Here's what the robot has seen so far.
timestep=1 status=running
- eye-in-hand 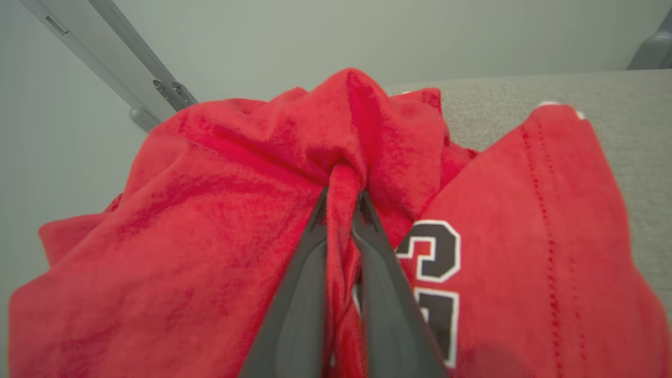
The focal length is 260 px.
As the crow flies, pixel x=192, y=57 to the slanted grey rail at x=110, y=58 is 163 millimetres.
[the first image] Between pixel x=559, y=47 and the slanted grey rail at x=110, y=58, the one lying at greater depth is the slanted grey rail at x=110, y=58.
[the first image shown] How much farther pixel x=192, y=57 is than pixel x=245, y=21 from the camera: 103 millimetres.
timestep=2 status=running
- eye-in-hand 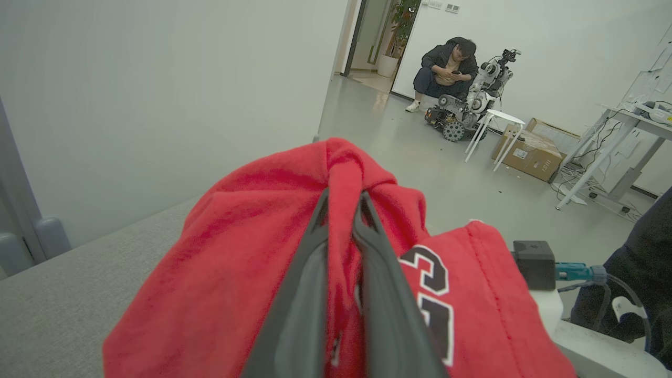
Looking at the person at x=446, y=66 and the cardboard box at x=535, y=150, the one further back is the person.
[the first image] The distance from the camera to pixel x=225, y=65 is 605 millimetres.
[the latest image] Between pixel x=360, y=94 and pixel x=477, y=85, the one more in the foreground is pixel x=477, y=85.
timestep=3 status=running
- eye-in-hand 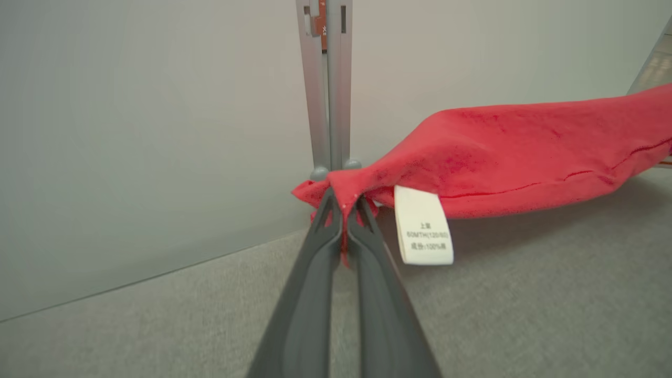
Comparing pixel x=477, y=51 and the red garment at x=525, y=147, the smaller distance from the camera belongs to the red garment at x=525, y=147.
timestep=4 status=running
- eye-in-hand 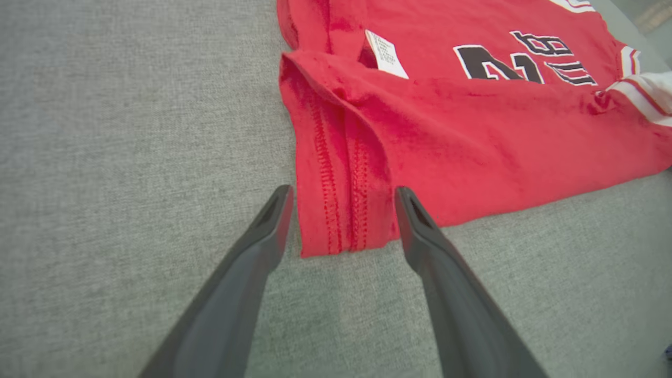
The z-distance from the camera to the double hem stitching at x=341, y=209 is 122 millimetres.
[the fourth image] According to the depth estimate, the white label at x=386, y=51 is 163 millimetres from the camera.
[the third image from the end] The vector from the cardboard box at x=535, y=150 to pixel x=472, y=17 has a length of 2002 millimetres.
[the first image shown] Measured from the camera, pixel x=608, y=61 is 377 millimetres away.
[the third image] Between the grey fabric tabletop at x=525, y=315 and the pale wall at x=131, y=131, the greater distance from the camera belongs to the pale wall.
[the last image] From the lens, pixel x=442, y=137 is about 146 millimetres away.
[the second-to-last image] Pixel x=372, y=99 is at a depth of 452 millimetres.
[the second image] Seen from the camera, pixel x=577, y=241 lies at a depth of 1640 millimetres.
